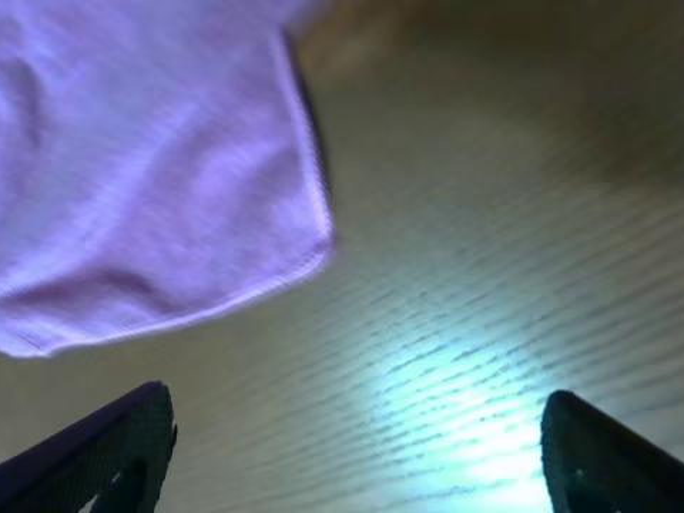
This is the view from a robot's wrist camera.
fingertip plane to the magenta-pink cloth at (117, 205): 10.3 cm.
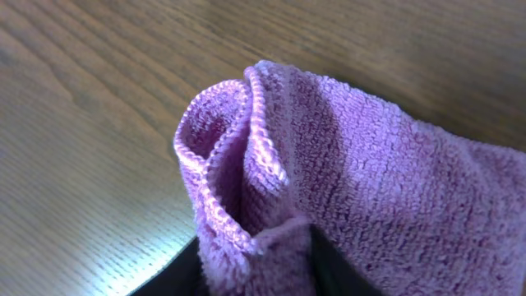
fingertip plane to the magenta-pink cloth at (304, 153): 5.5 cm.
